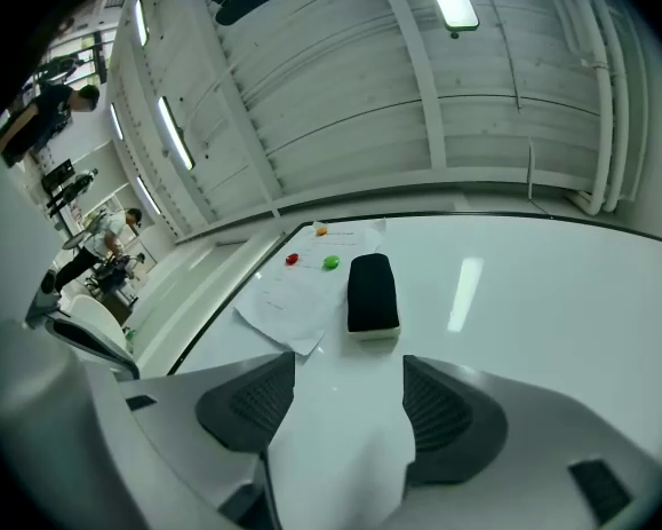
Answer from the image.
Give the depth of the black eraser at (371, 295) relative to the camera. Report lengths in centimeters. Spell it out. eighteen centimetres
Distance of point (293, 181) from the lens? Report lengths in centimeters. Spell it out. one hundred eighty-two centimetres
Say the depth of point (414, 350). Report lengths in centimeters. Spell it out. fourteen centimetres
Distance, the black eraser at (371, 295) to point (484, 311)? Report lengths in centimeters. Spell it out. twelve centimetres
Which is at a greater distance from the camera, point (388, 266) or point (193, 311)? point (193, 311)
